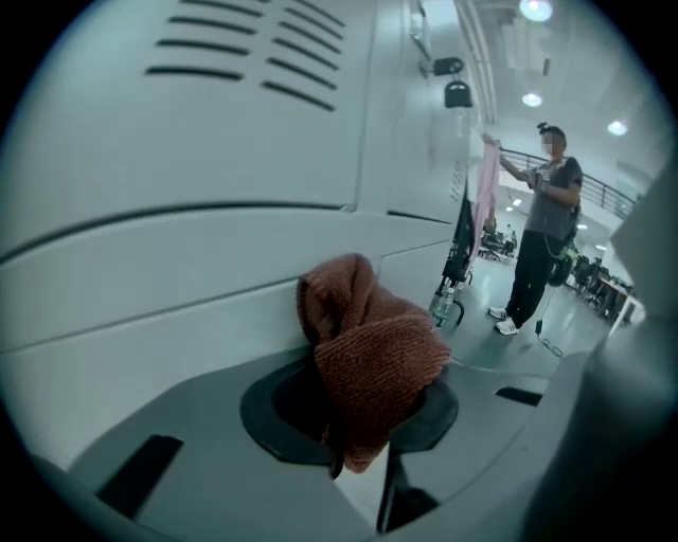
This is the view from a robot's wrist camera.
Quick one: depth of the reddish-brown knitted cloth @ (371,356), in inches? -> about 2.7in
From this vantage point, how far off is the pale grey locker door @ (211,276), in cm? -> about 5.3cm
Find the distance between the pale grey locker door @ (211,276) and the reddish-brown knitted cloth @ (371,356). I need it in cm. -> about 7.6cm
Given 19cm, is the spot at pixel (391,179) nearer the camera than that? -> yep
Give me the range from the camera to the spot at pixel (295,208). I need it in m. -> about 0.068m
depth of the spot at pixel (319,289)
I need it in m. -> about 0.090m
